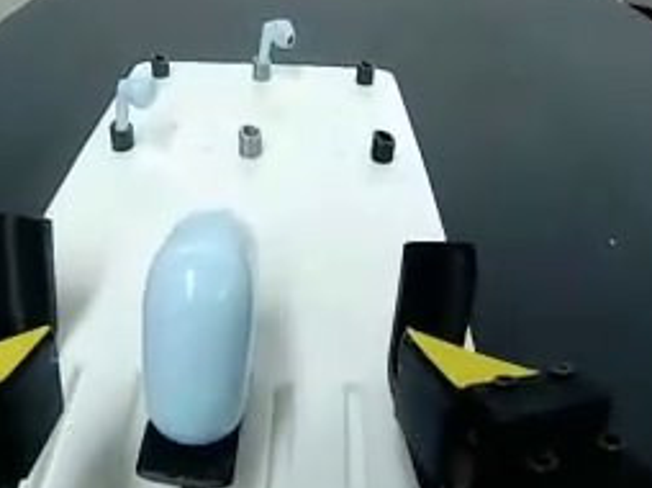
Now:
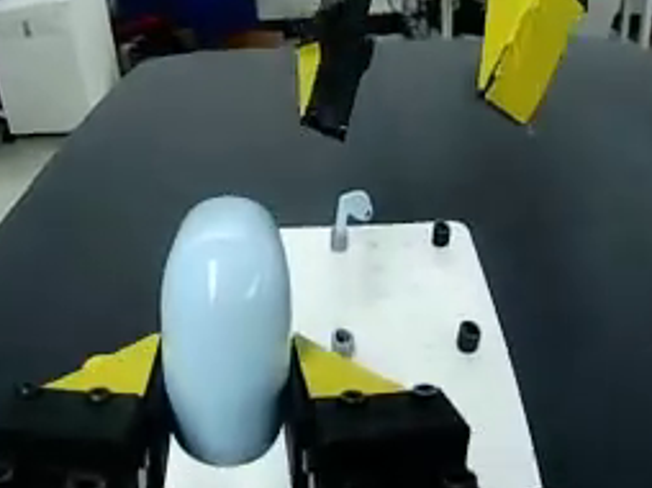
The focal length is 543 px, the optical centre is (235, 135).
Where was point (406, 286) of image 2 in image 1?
[325, 108]
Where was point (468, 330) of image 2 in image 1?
[382, 138]
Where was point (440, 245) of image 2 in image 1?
[363, 84]
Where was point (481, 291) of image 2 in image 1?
[400, 120]
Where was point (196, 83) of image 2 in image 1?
out of view
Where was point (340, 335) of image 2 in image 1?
[247, 129]
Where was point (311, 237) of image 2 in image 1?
[236, 72]
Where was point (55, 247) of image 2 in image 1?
out of view
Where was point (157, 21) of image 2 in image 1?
out of view
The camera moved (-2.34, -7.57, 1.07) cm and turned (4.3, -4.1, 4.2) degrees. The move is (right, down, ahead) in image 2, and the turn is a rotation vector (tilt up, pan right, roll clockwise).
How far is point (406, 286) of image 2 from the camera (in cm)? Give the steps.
Match in image 1: (325, 108)
Lens distortion: too large to triangulate
Estimated depth: about 26.8 cm
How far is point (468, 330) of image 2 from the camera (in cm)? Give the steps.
Match in image 1: (382, 138)
Lens distortion: too large to triangulate
Estimated depth: about 22.5 cm
